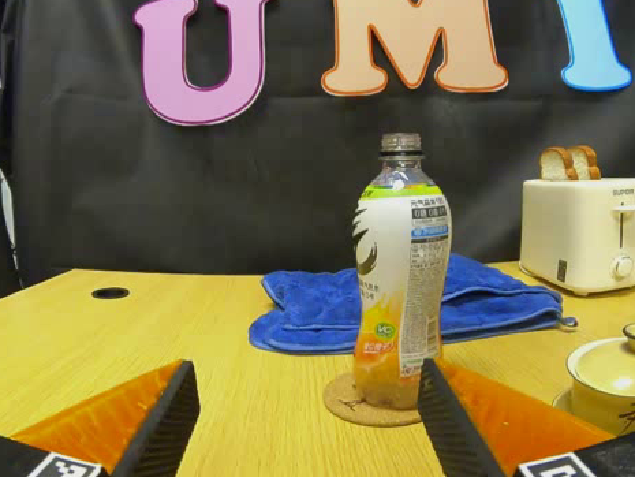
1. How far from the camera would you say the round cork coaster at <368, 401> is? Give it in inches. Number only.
11.5
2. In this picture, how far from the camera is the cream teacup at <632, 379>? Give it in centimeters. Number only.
19.7
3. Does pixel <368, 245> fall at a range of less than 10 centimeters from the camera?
No
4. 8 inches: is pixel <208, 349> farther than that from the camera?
Yes
